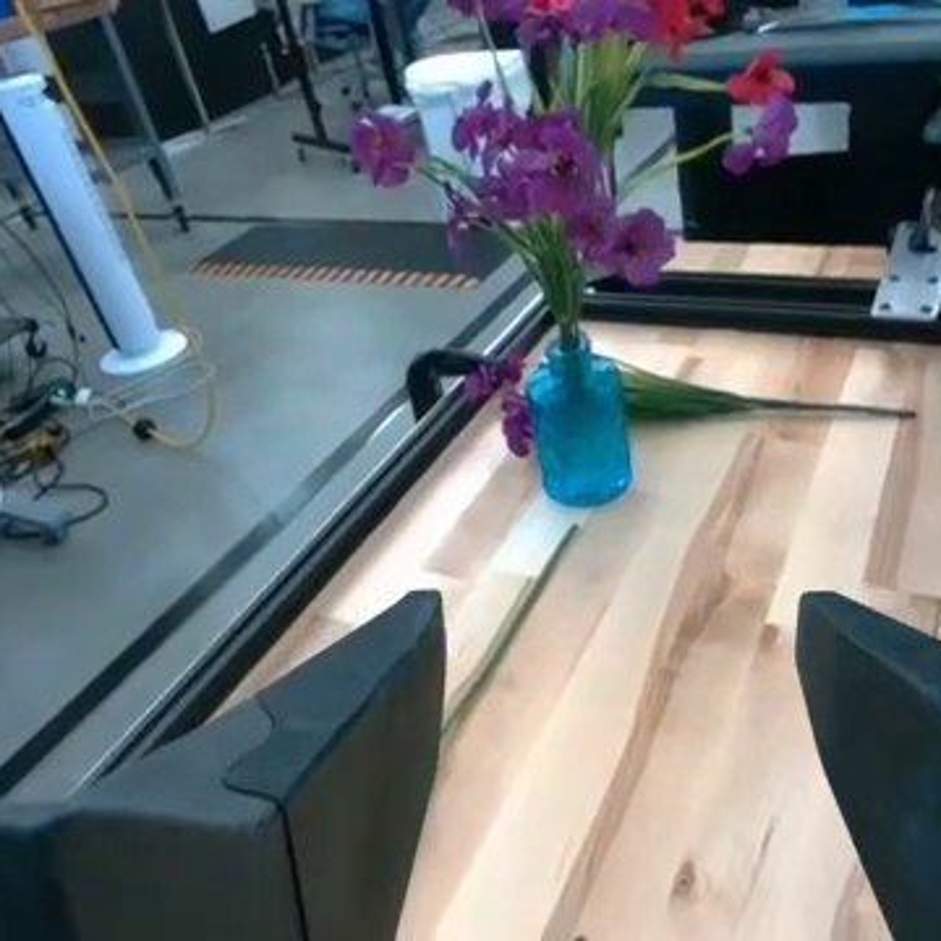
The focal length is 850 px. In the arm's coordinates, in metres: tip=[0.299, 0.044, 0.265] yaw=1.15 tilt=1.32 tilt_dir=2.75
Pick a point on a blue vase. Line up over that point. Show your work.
Blue vase: at (573, 390)
Where the gripper would land: below the picture
Offset right in the picture: about -0.019 m
Offset up in the picture: about 0.393 m
Picture right, in the arm's axes = (cos(yaw), sin(yaw)) = (cos(1.15), sin(1.15)) = (0.408, 0.913)
Picture up, in the arm's axes = (-sin(yaw), cos(yaw)) = (-0.913, 0.408)
Move = offset right * picture right + offset up * picture up = -0.019 * (0.408, 0.913) + 0.393 * (-0.913, 0.408) = (-0.367, 0.143) m
New position = tip + move = (0.299, 0.044) + (-0.367, 0.143) = (-0.068, 0.187) m
Distance to move = sqrt((-0.367)^2 + 0.143^2) = 0.394 m
Already lined up (within 0.02 m)? 0.394 >= 0.02, so no
